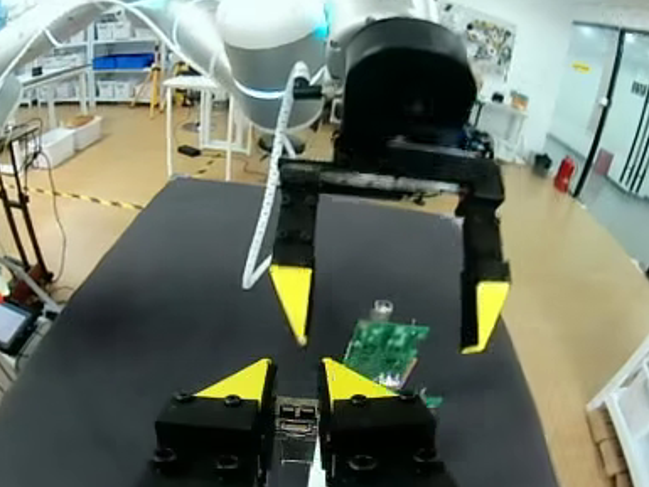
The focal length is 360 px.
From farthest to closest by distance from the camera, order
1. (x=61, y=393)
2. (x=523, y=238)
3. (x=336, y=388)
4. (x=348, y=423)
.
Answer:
(x=523, y=238) → (x=61, y=393) → (x=336, y=388) → (x=348, y=423)

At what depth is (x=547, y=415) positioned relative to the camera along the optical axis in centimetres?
117.7

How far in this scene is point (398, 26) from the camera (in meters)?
0.142

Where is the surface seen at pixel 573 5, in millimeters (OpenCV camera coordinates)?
(3333, -3072, 3010)

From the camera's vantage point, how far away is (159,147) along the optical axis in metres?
2.819

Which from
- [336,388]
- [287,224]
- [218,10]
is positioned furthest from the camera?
[218,10]

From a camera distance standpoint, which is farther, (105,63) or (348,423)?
(105,63)

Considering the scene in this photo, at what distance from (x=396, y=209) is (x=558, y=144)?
4.652 m

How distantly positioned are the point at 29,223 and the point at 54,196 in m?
1.016

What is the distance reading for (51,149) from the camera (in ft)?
7.305

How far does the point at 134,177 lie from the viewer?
2317 mm

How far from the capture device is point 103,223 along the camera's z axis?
71.56 inches

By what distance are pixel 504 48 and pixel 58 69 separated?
4915 millimetres

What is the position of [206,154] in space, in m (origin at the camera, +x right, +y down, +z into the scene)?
(-1.001, -0.761, 2.855)

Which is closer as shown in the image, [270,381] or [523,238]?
[270,381]

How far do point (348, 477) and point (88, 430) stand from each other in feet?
1.200

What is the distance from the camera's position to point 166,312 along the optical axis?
0.450 meters

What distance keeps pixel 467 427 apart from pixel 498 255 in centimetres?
30.2

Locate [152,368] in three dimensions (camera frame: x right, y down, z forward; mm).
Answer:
(-204, 151, 374)

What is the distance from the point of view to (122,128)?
3.154m

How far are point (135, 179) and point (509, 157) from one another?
14.113 ft

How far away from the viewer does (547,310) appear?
1.766m

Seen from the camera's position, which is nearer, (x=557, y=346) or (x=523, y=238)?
(x=557, y=346)
